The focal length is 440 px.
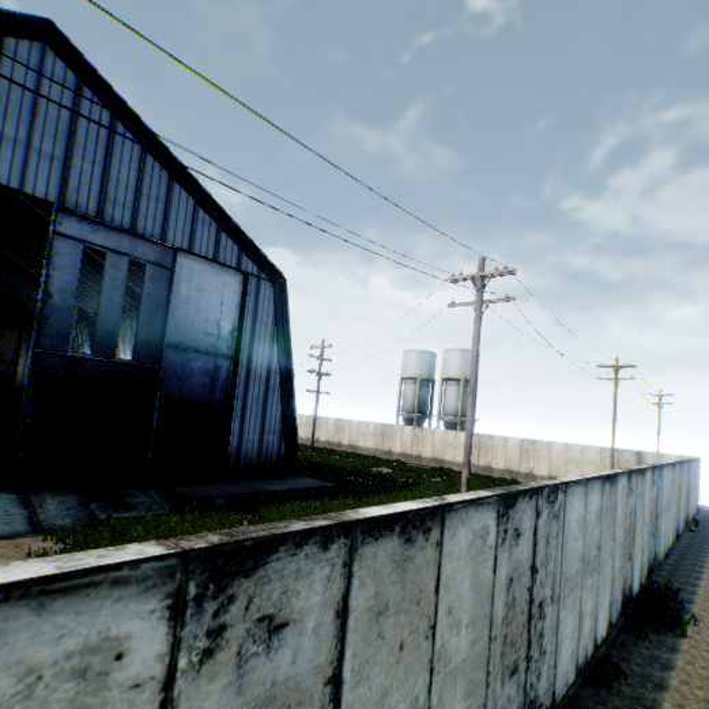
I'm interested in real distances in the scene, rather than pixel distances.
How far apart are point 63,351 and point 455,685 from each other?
1794cm

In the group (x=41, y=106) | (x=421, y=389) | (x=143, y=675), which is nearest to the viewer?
(x=143, y=675)

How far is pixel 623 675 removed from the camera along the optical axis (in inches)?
308

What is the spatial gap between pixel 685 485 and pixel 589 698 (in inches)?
713

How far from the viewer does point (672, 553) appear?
17.1 meters

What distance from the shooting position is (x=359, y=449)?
1863 inches

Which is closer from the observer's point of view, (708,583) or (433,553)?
(433,553)

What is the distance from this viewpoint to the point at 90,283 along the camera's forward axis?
122 feet

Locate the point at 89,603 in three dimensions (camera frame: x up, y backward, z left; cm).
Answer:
(-105, -181, 111)

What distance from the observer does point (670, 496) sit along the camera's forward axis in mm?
16123

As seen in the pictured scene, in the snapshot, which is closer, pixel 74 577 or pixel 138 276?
pixel 74 577

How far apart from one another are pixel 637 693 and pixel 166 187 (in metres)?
23.1

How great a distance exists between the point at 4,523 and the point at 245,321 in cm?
1281

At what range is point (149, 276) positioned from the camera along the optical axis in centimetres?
1939

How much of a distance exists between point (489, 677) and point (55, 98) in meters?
22.2

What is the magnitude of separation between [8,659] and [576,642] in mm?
8280

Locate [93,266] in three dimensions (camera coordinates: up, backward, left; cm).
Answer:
(629, -3309, 1900)

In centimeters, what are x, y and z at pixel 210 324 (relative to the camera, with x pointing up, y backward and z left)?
(135, -2156, 695)

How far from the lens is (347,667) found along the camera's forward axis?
2.92 meters

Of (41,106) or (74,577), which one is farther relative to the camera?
(41,106)

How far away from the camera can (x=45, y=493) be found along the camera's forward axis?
15.7 metres

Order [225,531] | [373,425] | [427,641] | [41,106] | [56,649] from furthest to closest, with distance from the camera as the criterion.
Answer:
[373,425], [41,106], [427,641], [225,531], [56,649]

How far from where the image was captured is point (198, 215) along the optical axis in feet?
70.0
